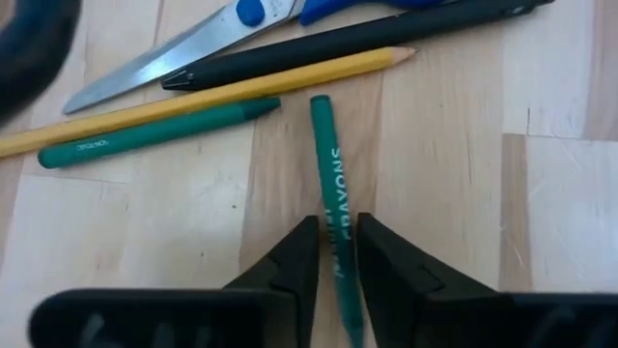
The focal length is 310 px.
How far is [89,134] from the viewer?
0.315 ft

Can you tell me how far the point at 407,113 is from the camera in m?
0.10

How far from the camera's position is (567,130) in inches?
3.78

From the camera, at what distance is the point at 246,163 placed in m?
0.09

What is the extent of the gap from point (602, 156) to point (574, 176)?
0.035 feet

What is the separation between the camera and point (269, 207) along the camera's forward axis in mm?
94

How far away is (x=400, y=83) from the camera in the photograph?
99 millimetres

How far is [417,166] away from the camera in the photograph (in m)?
0.10

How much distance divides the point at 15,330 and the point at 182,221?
68 millimetres

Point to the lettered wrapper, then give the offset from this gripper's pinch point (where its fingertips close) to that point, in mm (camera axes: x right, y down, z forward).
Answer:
(335,209), offset (-3, -10, -20)

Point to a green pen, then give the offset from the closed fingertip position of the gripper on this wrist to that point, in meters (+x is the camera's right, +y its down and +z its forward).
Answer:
(155, 135), offset (-0.056, -0.031, -0.017)

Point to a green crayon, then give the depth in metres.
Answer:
[327, 174], 0.089 metres

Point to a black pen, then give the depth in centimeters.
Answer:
(348, 39), 9.4 centimeters

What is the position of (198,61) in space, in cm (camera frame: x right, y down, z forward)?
(-3.5, -3.6, 9.7)

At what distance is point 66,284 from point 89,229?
21 millimetres

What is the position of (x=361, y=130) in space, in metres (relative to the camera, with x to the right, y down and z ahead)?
(0.015, -0.014, 0.094)

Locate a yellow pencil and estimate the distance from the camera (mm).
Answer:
(240, 87), 92 mm

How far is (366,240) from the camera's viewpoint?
0.09 metres

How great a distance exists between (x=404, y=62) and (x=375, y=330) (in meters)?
0.08
